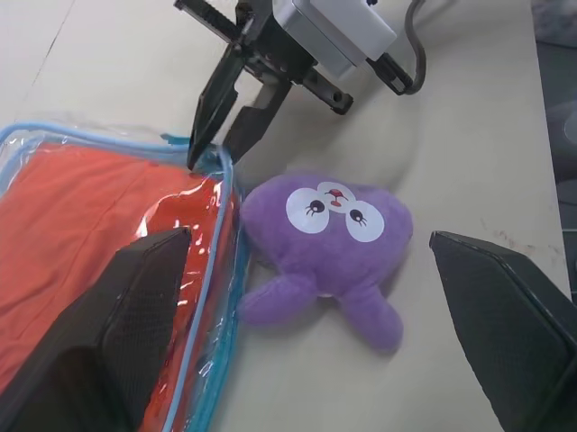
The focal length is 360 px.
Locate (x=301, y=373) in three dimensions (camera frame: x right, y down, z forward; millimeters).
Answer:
(7, 82, 186)

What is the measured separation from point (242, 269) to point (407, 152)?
0.423ft

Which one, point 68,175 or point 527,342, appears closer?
point 527,342

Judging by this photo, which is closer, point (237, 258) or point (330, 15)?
point (330, 15)

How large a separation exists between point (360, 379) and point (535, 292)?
138 millimetres

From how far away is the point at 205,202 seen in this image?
0.207 m

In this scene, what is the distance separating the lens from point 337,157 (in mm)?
233

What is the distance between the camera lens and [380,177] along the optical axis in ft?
0.737

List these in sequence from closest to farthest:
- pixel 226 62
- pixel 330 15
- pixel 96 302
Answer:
pixel 96 302 → pixel 330 15 → pixel 226 62

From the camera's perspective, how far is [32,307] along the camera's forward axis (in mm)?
204

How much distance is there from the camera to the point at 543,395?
0.061 m

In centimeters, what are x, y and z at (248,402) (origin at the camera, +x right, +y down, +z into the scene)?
(-2.1, 9.7, 18.4)

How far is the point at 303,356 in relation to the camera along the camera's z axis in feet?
0.618

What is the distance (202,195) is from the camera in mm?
209

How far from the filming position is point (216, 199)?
20.7 cm

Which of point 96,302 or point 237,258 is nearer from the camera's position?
point 96,302

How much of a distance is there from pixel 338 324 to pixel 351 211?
0.202 feet

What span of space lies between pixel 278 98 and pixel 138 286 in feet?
0.553

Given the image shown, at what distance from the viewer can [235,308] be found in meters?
0.198

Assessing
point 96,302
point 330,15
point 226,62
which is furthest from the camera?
point 226,62

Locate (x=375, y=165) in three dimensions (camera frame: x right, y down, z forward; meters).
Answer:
(0.056, -0.034, 0.229)

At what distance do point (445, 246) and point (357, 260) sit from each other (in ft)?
0.309

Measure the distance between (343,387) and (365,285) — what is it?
54 mm
